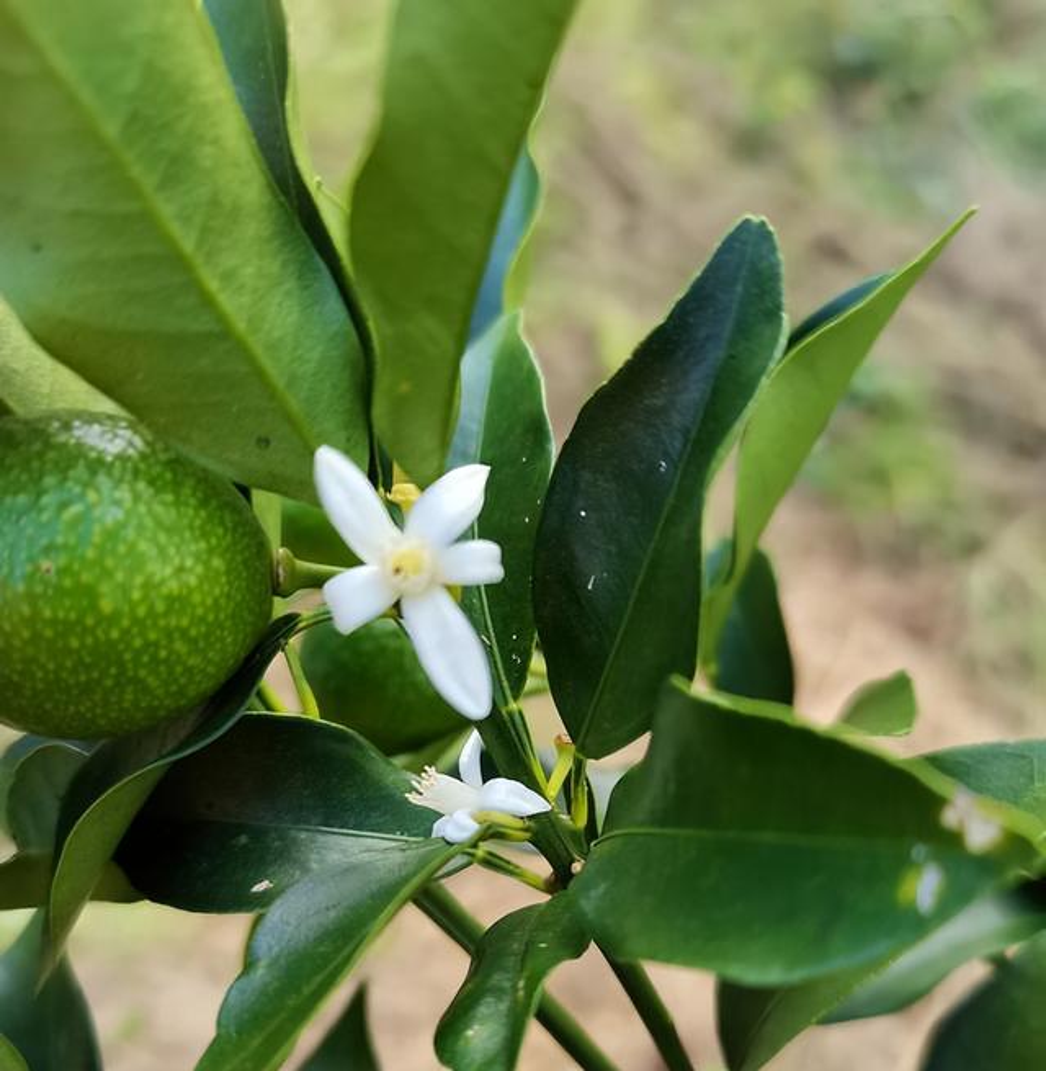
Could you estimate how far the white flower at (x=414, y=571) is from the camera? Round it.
Close to 15 cm.

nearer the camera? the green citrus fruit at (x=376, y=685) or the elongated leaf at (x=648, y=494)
Going with the elongated leaf.

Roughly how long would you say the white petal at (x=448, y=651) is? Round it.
Maybe 1 cm.

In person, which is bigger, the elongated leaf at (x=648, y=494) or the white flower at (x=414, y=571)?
The bigger one is the elongated leaf.

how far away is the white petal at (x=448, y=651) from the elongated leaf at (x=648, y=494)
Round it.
Estimated: 2 cm.

